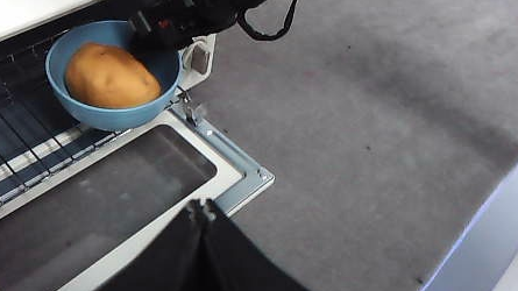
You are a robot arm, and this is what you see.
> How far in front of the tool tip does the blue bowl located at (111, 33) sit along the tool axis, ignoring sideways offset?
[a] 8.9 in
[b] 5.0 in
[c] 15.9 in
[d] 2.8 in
[c]
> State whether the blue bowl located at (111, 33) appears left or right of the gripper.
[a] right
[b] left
[b]
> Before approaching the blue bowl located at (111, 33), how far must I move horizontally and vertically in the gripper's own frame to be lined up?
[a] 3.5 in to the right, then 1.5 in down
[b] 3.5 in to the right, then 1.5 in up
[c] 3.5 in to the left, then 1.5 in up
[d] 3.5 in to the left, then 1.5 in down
[d]
